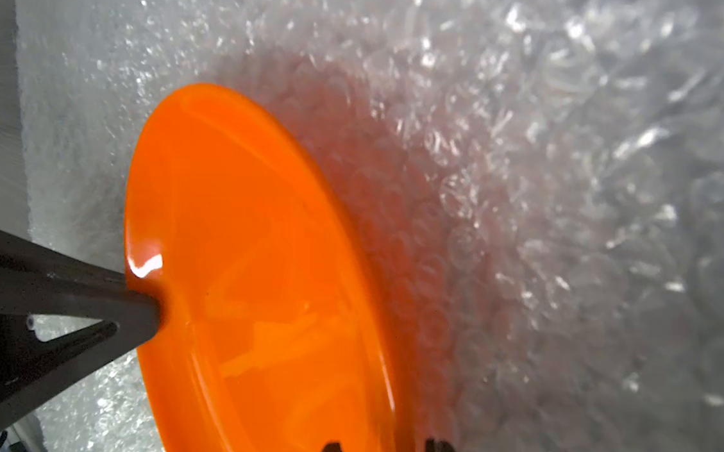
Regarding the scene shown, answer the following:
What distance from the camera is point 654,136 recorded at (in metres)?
0.068

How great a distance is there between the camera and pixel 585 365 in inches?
3.36

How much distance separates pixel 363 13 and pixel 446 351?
82 millimetres

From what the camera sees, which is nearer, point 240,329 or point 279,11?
point 279,11

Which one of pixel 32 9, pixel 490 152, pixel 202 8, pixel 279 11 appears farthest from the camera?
pixel 32 9

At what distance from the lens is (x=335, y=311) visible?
0.420 ft

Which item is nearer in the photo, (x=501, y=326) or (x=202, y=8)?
(x=501, y=326)

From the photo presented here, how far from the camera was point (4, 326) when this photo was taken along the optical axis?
6.54 inches

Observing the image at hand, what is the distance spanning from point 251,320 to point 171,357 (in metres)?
0.051

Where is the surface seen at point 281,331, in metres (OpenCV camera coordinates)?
(-0.027, 0.033, 0.152)

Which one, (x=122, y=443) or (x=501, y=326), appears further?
(x=122, y=443)

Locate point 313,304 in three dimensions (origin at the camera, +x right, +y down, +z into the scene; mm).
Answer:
(-14, 22, 136)

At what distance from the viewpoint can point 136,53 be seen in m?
0.203

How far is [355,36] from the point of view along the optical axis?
10.9cm

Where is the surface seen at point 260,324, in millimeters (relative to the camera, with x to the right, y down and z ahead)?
(-36, 33, 160)

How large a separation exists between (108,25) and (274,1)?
0.137m

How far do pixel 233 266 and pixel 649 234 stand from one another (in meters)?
0.133

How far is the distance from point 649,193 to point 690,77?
0.018m

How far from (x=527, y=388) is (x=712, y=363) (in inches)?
1.44

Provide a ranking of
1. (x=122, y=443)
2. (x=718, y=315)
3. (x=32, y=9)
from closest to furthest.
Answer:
1. (x=718, y=315)
2. (x=122, y=443)
3. (x=32, y=9)

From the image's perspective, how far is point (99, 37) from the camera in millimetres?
232

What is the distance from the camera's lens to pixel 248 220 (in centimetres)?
14.8

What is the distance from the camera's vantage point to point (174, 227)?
0.174 meters
